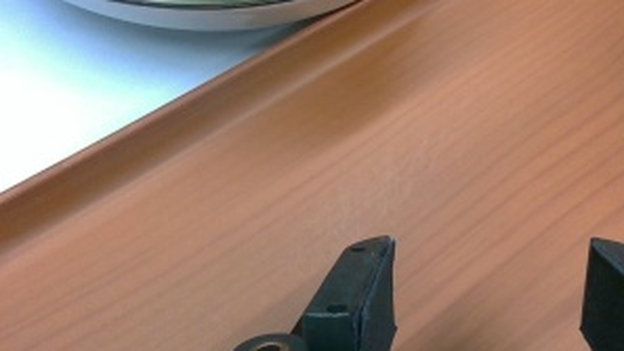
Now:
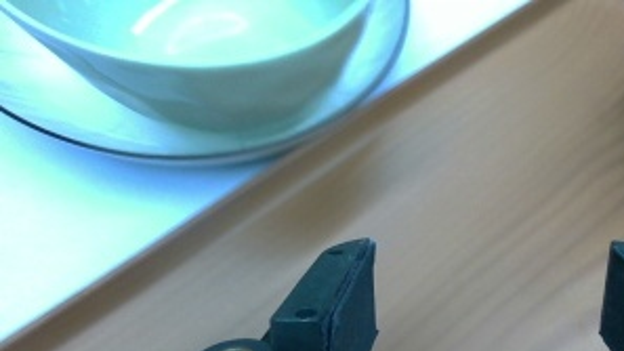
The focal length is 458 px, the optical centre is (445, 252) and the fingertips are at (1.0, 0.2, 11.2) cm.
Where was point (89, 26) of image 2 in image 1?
out of view
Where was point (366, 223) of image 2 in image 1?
[396, 118]
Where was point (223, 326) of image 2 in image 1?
[226, 225]
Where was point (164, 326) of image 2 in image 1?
[159, 220]
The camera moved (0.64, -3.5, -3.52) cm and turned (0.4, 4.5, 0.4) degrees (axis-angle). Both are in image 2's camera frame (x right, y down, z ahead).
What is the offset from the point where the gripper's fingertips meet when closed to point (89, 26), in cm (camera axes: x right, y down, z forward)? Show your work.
In image 1: out of view, so can't triangulate
Depth ≈ 18.7 cm
Right of the camera ≈ -14.7 cm
Down from the camera ≈ -9.4 cm
Offset = (right, down, depth) - fingertips = (-14.7, -9.4, 18.7) - (1.0, 0.2, 11.2) = (-15.7, -9.6, 7.5) cm
Between the fingers? no
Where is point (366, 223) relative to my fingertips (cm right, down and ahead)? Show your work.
In image 1: (396, 118)
Lens distortion: small
With the camera's turn undone = (396, 118) rotated by (-0.4, -4.5, -0.4) degrees = (358, 120)
Parallax in y = 120 - 223 = -103 px
Pixels from centre = 120 - 252 = -132 px
Depth = (focal length × move down - pixels from centre × move ahead) / parallax = (458 × (-3.5) - (-132) × (-3.52)) / (-103) = (-1603 - 464.64) / (-103) = -2067.64 / (-103) = 20.1 cm
Right of the camera = (x - centre x) × depth / focal length = (366 - 445) × 20.1 / 458 = -3.5 cm
Down from the camera = (y - centre y) × depth / focal length = (223 - 252) × 20.1 / 458 = -1.3 cm
Offset = (right, down, depth) - fingertips = (-3.5, -1.3, 20.1) - (1.0, 0.2, 11.2) = (-4.5, -1.5, 8.9) cm
Between the fingers? no
